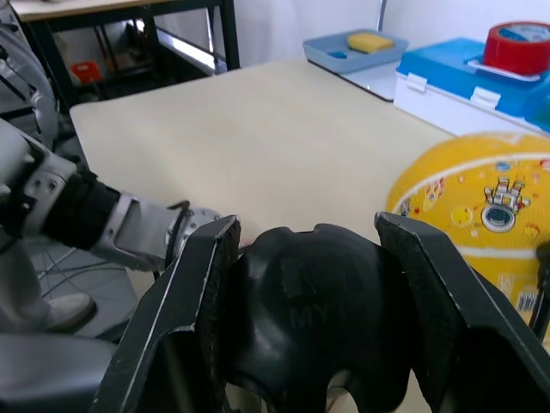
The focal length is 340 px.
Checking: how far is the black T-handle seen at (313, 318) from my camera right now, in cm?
Roughly 6.8 cm.
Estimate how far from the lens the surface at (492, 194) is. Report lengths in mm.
Roughly 226 mm.
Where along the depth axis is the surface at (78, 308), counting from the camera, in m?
Roughly 1.088 m.
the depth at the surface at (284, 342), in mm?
Roughly 65 mm.
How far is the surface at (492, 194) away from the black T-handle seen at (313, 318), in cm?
Roughly 21.4 cm.
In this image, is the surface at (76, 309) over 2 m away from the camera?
Nope.
